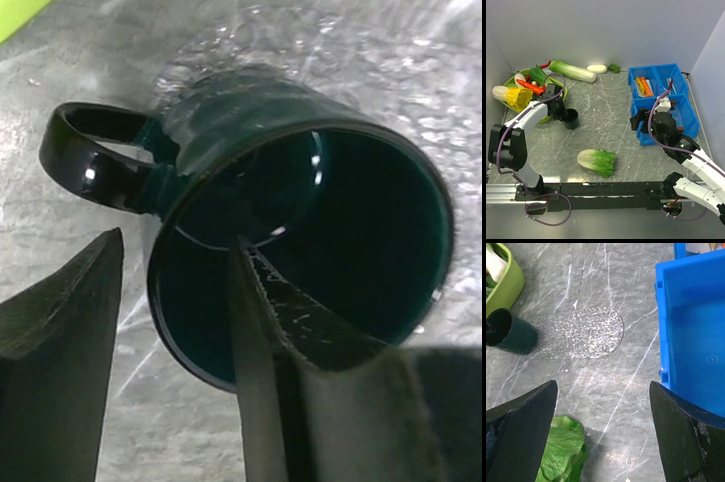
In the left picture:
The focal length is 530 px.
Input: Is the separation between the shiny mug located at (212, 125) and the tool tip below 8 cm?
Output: yes
